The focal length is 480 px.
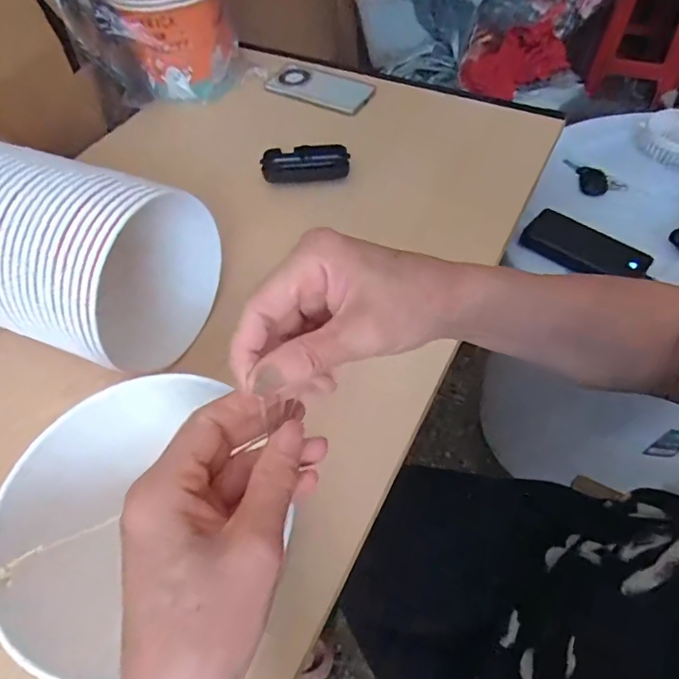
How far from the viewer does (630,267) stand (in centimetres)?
62.4

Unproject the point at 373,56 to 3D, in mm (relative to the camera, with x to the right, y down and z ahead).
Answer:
(95, -788, 1337)

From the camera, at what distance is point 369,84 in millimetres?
745

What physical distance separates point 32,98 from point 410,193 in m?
0.589

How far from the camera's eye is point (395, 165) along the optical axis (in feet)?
2.530

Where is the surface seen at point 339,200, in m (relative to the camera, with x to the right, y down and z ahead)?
(-0.001, -0.237, 0.823)

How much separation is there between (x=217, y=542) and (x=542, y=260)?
0.596m

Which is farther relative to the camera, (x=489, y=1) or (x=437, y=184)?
(x=489, y=1)

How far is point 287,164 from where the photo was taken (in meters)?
0.625

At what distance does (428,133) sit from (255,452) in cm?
63.5

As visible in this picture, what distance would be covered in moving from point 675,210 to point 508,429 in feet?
1.885

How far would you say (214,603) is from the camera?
0.186 m

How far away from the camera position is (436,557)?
45.8cm

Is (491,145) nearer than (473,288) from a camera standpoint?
No

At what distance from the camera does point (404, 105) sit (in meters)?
0.723

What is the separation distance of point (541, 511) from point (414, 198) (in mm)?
531

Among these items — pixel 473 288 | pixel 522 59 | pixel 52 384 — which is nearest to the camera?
pixel 473 288

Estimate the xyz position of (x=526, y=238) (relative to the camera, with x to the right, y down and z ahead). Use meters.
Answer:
(0.258, -0.140, 0.664)

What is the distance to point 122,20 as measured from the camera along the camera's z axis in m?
0.640

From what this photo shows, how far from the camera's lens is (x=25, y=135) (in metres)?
0.742

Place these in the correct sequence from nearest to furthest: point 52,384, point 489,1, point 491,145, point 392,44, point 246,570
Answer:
point 246,570 → point 52,384 → point 491,145 → point 489,1 → point 392,44

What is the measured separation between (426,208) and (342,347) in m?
0.633

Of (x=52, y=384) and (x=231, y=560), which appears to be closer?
(x=231, y=560)
